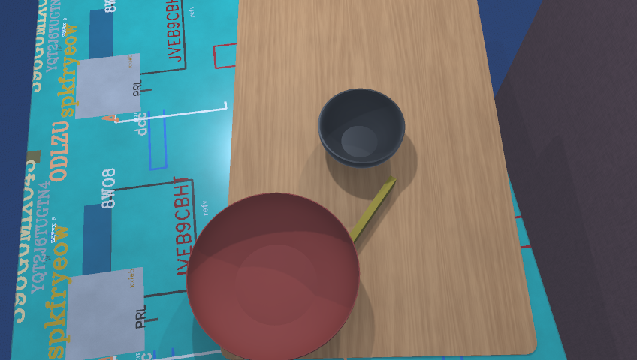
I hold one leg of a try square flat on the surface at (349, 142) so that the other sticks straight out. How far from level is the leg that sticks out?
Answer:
90 degrees
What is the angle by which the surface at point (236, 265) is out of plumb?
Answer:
68 degrees
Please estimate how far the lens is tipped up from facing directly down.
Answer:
25 degrees
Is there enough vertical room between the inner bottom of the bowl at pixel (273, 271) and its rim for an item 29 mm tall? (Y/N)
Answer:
Y
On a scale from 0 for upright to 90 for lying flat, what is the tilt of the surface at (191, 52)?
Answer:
90 degrees
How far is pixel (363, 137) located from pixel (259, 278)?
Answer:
204 mm
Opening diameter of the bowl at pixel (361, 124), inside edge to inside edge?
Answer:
93 mm
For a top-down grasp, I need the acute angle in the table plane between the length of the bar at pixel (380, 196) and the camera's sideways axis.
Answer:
56 degrees
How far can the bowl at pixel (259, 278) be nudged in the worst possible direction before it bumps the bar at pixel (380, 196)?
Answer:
12 mm
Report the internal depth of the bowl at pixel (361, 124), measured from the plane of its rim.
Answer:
38 mm
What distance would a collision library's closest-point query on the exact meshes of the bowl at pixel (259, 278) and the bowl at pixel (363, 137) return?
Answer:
60 mm
